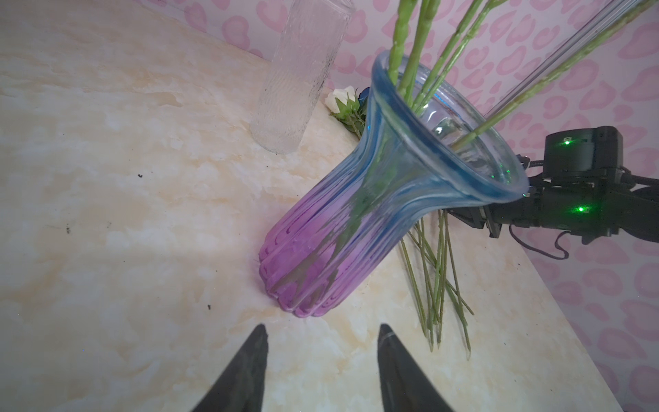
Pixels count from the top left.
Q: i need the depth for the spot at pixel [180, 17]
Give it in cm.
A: About 45.8 centimetres from the camera.
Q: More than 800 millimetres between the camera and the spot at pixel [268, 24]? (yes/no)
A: no
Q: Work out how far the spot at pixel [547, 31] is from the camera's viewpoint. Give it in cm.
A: Around 58.6 centimetres.
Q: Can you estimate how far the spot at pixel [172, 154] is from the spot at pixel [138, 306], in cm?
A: They're about 16.6 centimetres apart.
